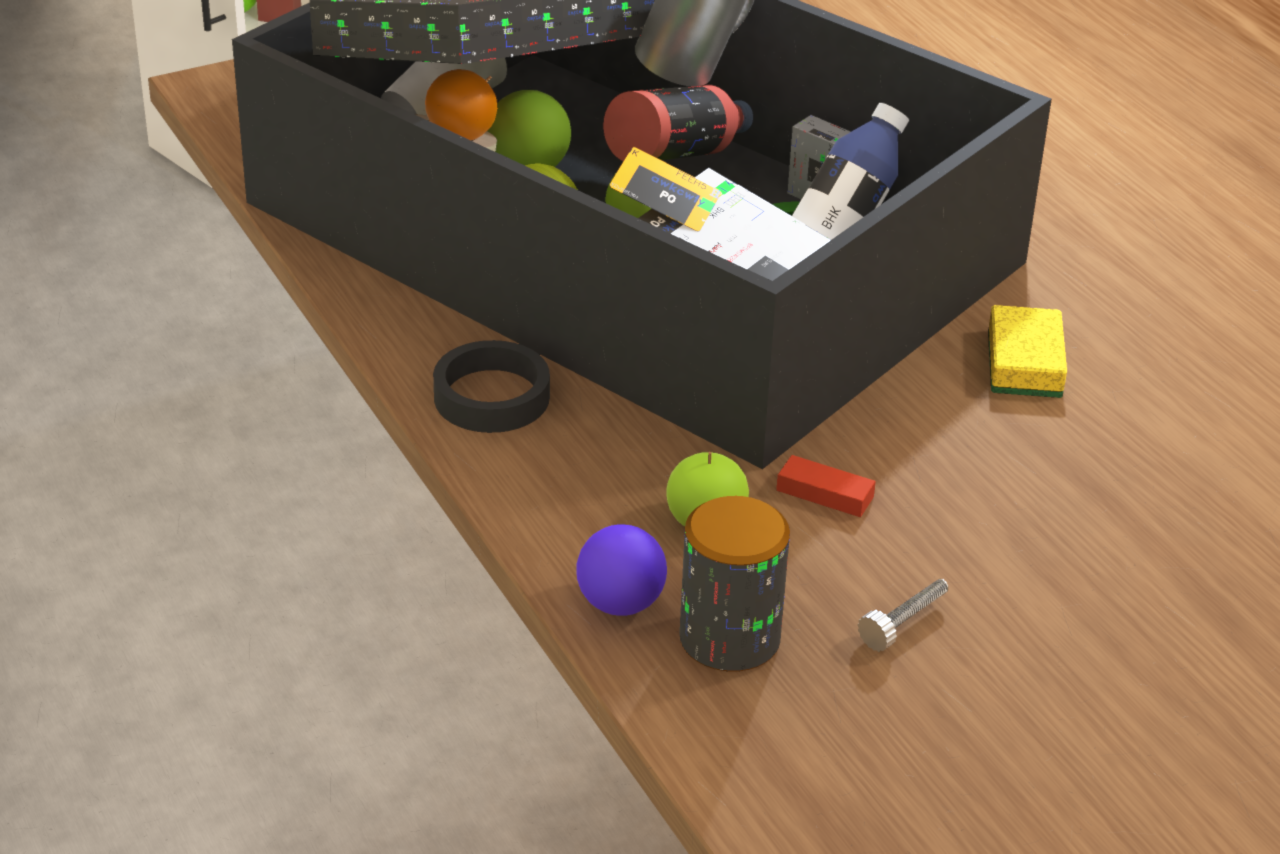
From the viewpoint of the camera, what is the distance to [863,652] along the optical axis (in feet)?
5.501

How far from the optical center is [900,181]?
2.126m

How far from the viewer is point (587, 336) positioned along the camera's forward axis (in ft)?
6.254

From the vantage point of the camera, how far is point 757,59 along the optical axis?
2170 mm

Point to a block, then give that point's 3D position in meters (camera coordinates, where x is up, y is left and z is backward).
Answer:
[826, 486], at (-0.047, -0.146, -1.800)

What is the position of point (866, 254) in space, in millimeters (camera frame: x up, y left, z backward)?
(137, -180, -1831)

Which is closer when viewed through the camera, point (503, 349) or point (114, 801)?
point (503, 349)

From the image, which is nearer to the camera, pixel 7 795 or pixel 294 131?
pixel 294 131

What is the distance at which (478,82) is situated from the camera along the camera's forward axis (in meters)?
2.028

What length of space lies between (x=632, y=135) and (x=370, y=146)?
0.232 m

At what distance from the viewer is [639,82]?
2.287 metres

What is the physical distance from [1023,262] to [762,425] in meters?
0.396

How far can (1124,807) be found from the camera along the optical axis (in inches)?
61.50

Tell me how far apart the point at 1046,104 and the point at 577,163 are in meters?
0.466

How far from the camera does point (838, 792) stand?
1.566 metres

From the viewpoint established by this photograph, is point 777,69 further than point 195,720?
No

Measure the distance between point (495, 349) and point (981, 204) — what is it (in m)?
0.433

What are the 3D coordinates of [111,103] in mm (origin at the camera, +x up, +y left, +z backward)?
(522, 852, -3706)
